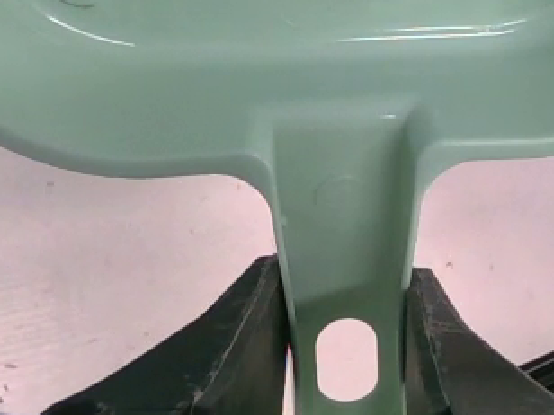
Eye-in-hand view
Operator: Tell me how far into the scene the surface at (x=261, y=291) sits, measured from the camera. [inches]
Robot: It's about 4.9 in away.
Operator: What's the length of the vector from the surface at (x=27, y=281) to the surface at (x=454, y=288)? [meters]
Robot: The distance is about 0.306 m.
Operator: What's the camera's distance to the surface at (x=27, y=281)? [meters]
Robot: About 0.391 m from the camera.
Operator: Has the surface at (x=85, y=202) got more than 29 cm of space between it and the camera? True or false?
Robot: True
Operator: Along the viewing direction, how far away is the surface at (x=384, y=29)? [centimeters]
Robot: It's roughly 14.8 cm from the lens.
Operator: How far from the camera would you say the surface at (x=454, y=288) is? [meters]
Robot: Depth: 0.539 m.
